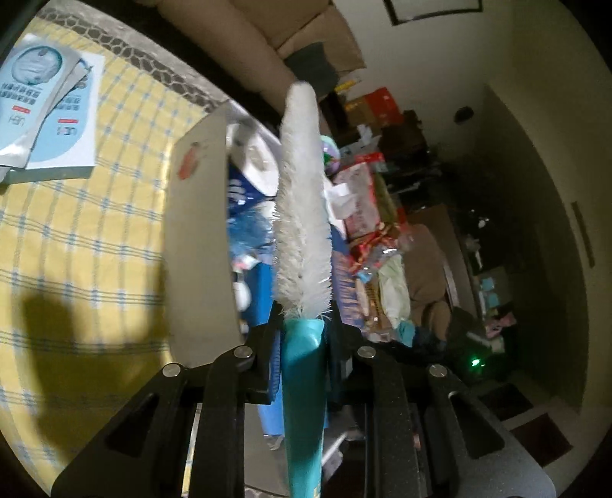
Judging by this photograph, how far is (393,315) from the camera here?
1287mm

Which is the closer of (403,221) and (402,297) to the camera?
(403,221)

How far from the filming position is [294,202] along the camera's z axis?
128mm

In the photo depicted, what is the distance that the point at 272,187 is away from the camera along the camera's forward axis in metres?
0.265

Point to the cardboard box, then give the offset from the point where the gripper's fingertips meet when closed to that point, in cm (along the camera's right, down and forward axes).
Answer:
(199,245), offset (-8.9, -3.6, 5.6)

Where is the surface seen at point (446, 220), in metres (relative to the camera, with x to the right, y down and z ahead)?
(1.237, -0.234, 1.792)

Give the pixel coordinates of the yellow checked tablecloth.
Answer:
(84, 245)

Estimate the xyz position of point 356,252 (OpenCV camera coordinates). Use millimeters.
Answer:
(113, 11, 507)

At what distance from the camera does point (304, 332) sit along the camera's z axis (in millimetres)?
97

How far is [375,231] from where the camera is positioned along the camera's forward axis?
499 millimetres

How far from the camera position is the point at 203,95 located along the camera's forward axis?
35.5 cm

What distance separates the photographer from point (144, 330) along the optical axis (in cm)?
17.4

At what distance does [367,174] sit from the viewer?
21.93 inches

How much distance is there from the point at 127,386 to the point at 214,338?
0.340 feet

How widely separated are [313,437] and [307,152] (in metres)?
0.155

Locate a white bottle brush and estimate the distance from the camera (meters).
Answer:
(302,199), 0.129 meters

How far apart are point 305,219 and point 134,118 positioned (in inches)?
11.02

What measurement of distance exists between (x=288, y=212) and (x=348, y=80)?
1988mm

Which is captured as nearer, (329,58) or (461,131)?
(329,58)

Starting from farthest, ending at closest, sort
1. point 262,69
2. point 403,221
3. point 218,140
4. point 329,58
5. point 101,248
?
point 329,58 > point 262,69 > point 403,221 > point 218,140 > point 101,248
